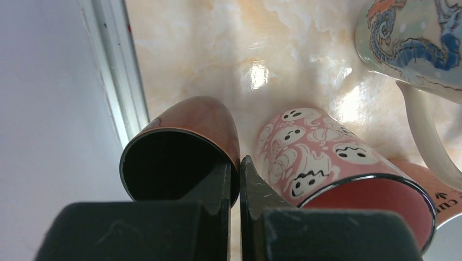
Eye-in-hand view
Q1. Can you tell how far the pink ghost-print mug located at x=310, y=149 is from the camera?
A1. 14.3 centimeters.

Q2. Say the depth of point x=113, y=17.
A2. 18.7 centimeters.

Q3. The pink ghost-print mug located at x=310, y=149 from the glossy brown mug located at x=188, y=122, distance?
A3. 7.5 centimeters.

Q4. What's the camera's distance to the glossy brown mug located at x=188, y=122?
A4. 12.3 centimeters.

